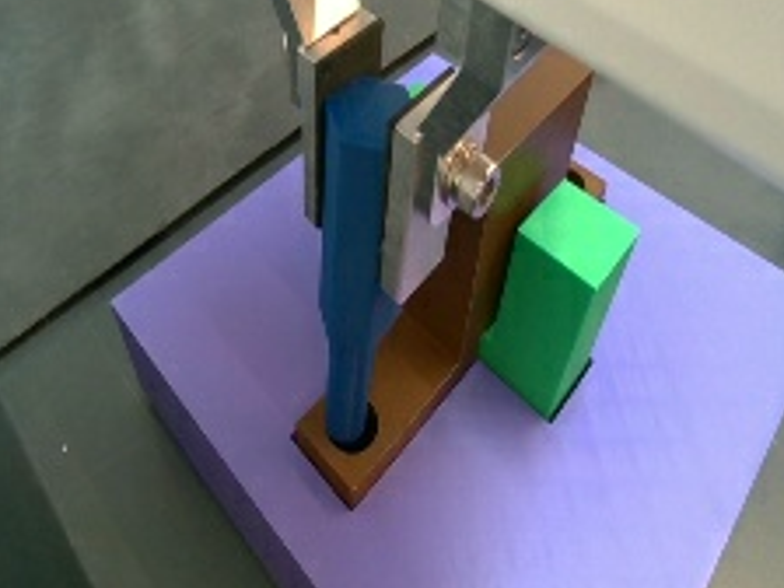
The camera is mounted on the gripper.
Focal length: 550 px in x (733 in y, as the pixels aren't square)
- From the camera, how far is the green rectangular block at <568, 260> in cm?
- roughly 17.9 centimeters
